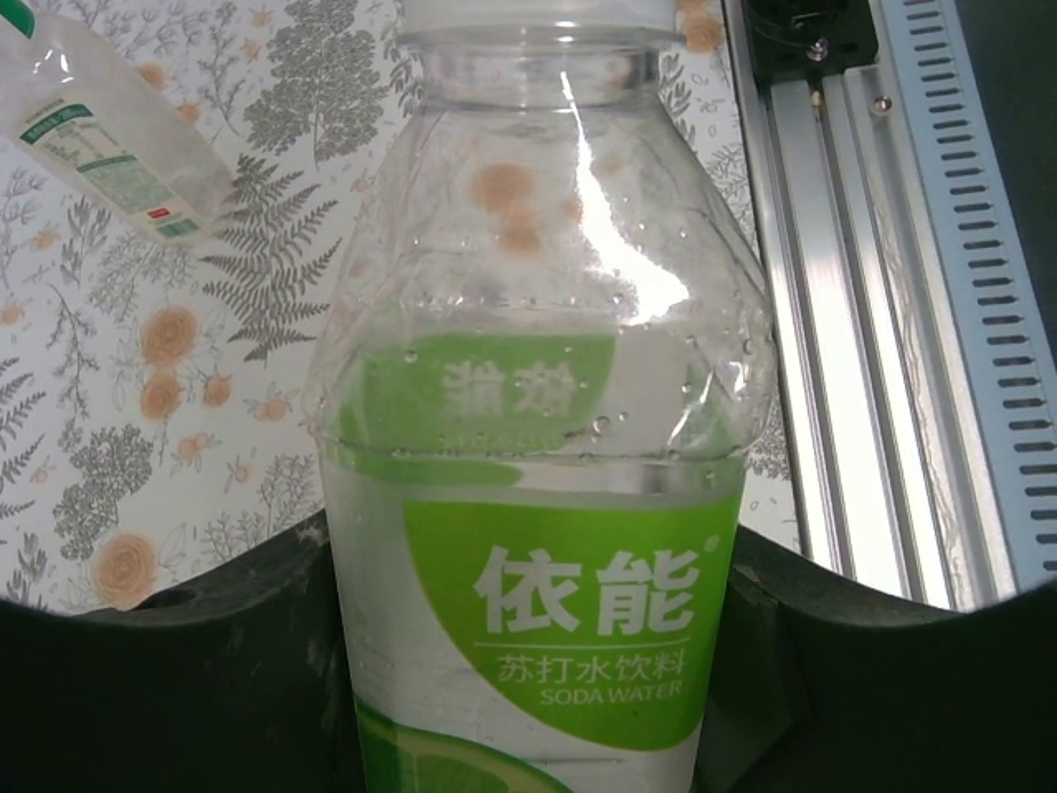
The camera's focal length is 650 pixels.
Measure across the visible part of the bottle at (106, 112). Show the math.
Physical size ≈ 7.2 cm
Endpoints: (58, 175), (136, 75)
Apparent size = sqrt((136 - 58)^2 + (175 - 75)^2) = 127 px
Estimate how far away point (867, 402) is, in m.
0.332
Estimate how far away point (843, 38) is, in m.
0.383
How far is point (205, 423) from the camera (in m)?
0.395
